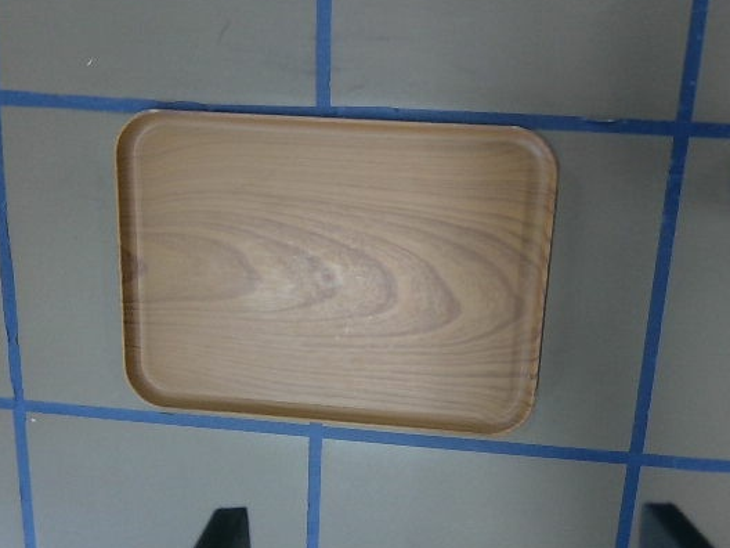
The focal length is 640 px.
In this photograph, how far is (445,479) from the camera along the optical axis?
19.26 inches

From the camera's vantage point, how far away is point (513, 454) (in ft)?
1.567

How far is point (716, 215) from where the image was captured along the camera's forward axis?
425 mm

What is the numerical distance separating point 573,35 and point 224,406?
366mm

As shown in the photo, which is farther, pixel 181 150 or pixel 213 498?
pixel 213 498

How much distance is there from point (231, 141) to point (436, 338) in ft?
0.664

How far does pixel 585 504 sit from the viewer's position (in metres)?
0.478

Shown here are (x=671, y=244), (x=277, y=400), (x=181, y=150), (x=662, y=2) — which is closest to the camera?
(x=662, y=2)

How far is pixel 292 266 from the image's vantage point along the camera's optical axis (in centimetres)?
46.9

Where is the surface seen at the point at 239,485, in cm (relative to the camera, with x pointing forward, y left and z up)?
(51.3, 10.0, -16.9)

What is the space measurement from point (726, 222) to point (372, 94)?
25.6 centimetres

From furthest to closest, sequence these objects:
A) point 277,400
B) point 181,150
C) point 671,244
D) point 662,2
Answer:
1. point 277,400
2. point 181,150
3. point 671,244
4. point 662,2

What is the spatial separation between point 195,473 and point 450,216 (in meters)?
0.289

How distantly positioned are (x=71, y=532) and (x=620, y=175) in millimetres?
520

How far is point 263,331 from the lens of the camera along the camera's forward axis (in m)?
0.483

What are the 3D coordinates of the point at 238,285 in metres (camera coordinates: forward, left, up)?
(0.478, 0.093, -0.009)

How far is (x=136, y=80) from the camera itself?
0.460 m

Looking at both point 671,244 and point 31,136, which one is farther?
point 31,136

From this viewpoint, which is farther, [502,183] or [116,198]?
[116,198]

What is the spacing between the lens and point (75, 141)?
1.557 ft

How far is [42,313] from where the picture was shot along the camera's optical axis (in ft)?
1.658

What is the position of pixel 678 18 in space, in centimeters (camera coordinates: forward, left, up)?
(40.5, -20.1, 16.4)

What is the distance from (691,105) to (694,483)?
0.274m
